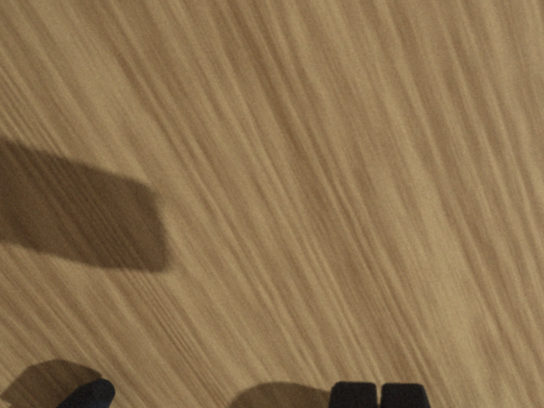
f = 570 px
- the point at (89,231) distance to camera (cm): 15
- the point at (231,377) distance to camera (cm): 16
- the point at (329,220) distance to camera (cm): 13
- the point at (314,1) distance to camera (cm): 11
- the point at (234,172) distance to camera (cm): 13
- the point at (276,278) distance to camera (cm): 14
